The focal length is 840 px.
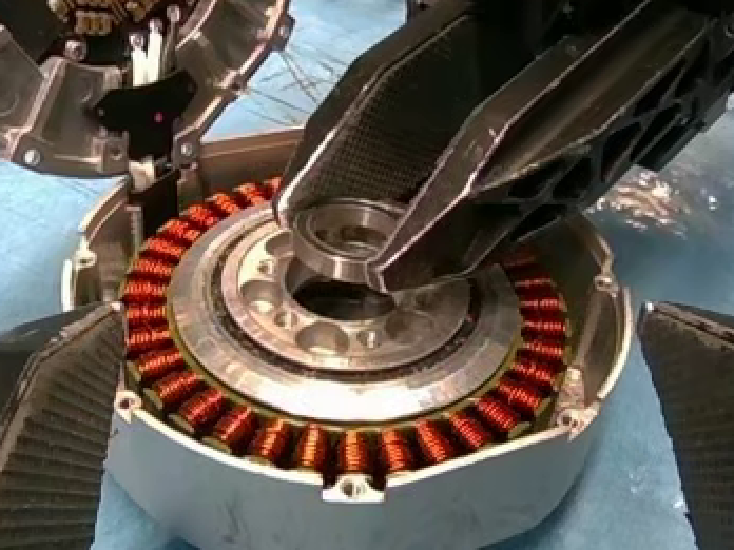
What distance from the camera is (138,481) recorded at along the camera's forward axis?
118 mm

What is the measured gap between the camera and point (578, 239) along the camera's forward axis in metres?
0.149

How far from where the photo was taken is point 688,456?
96 mm

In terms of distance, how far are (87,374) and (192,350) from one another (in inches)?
1.50

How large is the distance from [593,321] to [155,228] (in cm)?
8.1

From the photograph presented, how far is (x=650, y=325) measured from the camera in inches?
4.26

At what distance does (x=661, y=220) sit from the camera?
0.211m

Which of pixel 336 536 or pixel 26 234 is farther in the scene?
pixel 26 234

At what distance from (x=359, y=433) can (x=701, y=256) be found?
0.118 meters

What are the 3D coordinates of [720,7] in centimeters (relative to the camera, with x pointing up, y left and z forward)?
(4.3, -5.6, 13.6)

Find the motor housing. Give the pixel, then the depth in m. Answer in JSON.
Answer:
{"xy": [357, 390], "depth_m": 0.122}

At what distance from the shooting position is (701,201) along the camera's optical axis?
220 mm

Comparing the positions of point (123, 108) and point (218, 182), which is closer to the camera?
point (123, 108)

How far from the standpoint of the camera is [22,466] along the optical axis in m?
0.068

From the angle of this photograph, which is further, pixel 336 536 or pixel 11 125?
pixel 11 125

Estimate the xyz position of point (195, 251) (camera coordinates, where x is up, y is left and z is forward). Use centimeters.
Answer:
(0.4, 3.0, 14.4)

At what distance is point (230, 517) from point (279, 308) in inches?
1.39

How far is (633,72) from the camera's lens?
0.428 feet
